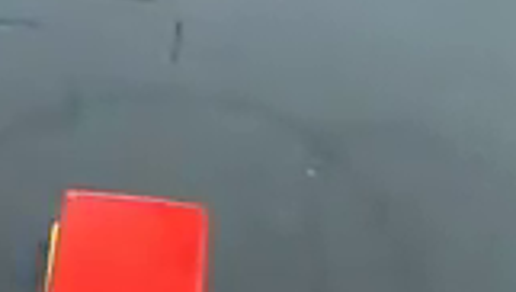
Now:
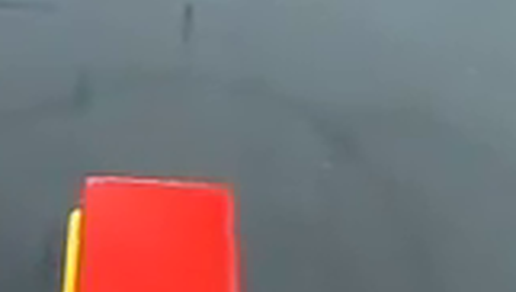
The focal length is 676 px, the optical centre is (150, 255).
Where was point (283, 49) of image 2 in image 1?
[272, 63]
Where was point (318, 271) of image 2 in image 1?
[306, 280]
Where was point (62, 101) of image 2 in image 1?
[54, 115]
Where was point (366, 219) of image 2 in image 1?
[354, 229]
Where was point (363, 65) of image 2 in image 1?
[352, 77]
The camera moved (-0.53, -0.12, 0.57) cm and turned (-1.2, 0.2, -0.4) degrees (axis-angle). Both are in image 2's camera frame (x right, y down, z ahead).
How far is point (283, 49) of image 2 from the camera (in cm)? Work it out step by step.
Match in image 1: (272, 63)
Lens distortion: too large to triangulate
Depth by eye ~ 33.6 cm
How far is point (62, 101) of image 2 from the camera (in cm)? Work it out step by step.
Match in image 1: (54, 115)
Lens distortion: small
With the camera's turn undone = (54, 115) rotated by (1.2, -0.2, 0.4) degrees = (52, 99)
Shift in x = 52 - 62 = -10 px
Pixels from centre = 52 - 150 = -98 px
Depth = (focal length * move right - pixels from centre * move ahead) / shift = (676 * (-0.53) - (-98) * 0.57) / (-10) = (-358.28 - (-55.86)) / (-10) = -302.42 / (-10) = 30.2 cm
